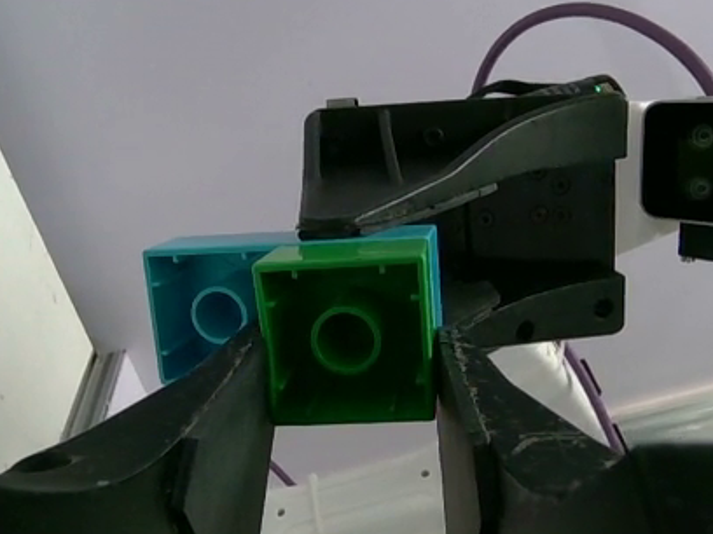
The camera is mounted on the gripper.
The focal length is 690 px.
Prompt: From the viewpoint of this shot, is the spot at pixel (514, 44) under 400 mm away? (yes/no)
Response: No.

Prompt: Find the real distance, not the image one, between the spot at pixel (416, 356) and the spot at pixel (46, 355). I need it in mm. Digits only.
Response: 566

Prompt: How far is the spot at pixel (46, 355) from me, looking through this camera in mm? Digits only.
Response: 618

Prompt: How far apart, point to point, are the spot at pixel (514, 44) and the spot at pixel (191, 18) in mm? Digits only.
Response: 319

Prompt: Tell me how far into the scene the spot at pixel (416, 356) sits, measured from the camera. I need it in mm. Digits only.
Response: 133

